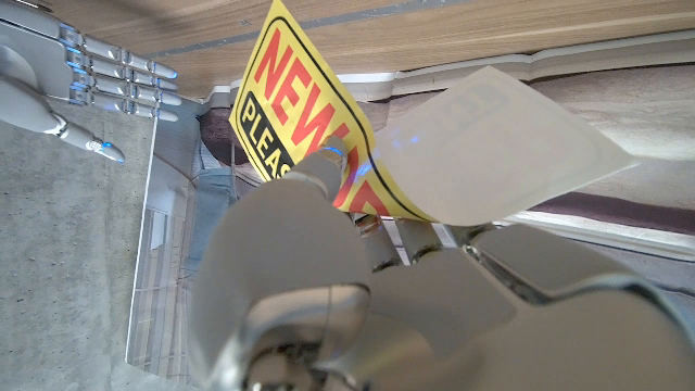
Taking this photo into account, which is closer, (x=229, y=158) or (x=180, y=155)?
(x=229, y=158)

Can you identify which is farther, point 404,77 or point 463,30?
point 404,77

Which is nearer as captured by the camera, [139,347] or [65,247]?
[65,247]

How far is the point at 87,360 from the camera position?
0.735 m

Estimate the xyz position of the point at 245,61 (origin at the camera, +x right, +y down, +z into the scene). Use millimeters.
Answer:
(-219, -287, 514)

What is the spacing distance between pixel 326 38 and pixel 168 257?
2.688 ft

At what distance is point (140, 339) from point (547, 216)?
1143 millimetres

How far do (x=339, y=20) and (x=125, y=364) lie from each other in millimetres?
1163

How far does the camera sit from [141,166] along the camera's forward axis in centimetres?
82.7

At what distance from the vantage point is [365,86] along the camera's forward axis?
52.5cm

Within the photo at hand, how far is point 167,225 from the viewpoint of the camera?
0.802 m

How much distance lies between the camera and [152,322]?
2.623ft

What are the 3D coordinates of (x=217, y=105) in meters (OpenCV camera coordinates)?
(-0.379, -0.271, 0.697)

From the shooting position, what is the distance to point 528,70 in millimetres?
387

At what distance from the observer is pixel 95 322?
74.5 cm

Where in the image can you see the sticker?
[310,120]

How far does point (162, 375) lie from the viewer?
0.840 m

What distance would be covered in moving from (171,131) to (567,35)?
97.9 cm
